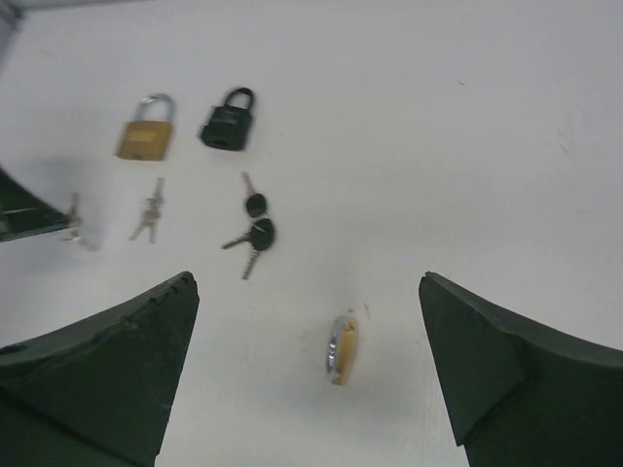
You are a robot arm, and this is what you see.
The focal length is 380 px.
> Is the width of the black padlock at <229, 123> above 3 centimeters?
yes
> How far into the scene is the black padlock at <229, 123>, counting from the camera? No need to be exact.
approx. 45 centimeters
